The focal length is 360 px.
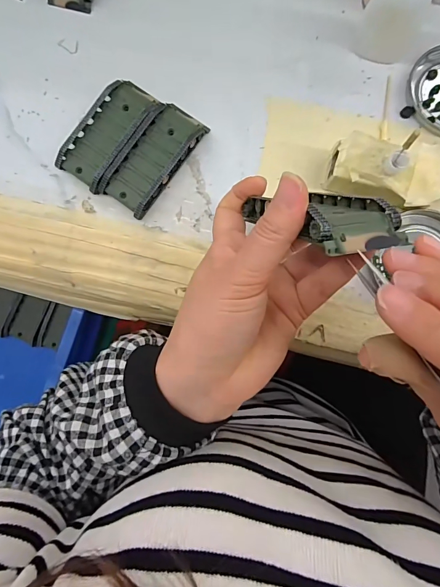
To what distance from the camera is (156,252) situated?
290 millimetres

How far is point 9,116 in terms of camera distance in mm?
301

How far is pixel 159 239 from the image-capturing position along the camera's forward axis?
0.958 feet

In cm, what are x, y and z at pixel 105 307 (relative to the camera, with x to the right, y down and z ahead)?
(-9.5, 1.1, 29.5)

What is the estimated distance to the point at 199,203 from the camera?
0.961 feet

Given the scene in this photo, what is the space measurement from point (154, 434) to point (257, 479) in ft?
0.200

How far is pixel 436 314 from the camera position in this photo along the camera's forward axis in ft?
0.420

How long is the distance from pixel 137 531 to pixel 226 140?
0.272 meters

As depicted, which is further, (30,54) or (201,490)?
(30,54)

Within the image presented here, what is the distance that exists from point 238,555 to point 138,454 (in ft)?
0.220

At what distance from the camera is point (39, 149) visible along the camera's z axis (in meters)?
0.299

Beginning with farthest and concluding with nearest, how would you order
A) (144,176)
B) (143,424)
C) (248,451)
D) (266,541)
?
(144,176) > (248,451) > (143,424) > (266,541)

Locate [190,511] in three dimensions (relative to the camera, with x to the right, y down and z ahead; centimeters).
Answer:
(-1.5, 10.4, 18.2)

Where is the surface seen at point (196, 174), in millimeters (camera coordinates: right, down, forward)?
(-21, -102, 294)

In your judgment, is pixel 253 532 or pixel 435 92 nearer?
pixel 253 532

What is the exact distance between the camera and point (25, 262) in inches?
11.42

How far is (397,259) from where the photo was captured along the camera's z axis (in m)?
0.152

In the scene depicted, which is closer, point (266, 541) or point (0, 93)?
point (266, 541)

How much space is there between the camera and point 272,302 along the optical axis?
21.0cm

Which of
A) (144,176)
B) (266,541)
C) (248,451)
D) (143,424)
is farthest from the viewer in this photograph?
(144,176)

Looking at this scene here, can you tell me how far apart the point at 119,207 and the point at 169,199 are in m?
0.044

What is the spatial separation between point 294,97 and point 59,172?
215 millimetres

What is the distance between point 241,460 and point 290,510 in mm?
35
